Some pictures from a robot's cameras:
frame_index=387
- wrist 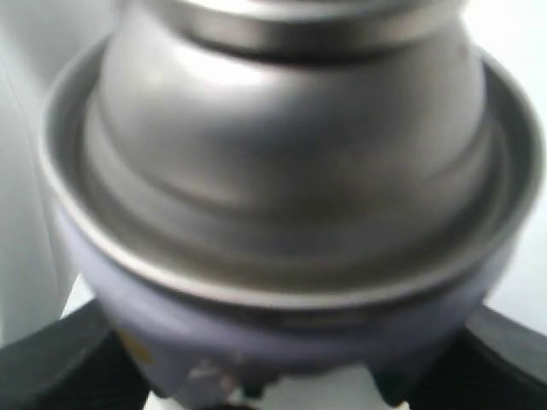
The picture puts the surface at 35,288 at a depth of 78.5cm.
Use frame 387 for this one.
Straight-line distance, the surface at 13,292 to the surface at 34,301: 4.5cm.
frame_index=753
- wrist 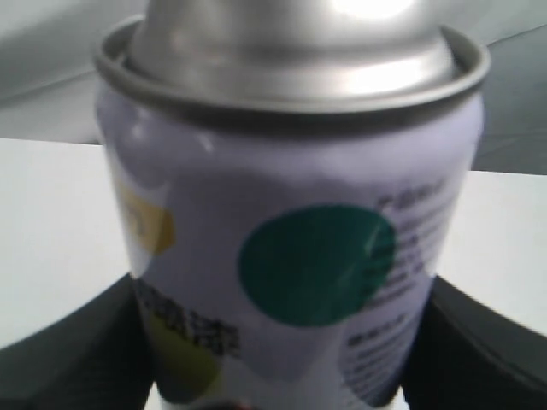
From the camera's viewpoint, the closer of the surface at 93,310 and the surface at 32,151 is the surface at 93,310.
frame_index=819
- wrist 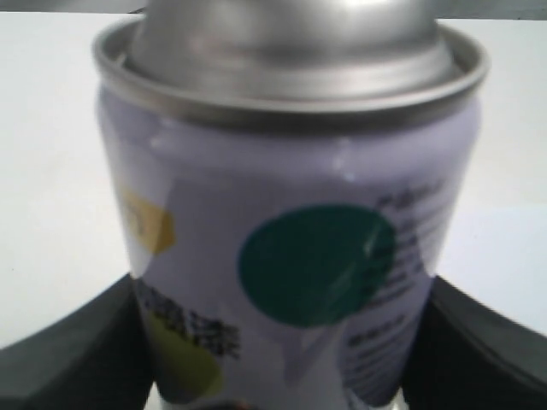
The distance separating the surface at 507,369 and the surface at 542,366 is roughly 0.5cm.
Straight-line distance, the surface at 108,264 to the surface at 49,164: 8.4cm.
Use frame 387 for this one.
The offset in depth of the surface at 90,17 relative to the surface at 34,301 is -21.7cm.
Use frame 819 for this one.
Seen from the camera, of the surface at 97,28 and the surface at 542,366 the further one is the surface at 97,28.
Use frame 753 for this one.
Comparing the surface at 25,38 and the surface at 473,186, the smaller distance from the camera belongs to the surface at 473,186.
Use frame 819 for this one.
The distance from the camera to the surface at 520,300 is 20.4cm.
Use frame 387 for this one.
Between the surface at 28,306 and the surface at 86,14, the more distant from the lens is the surface at 28,306.
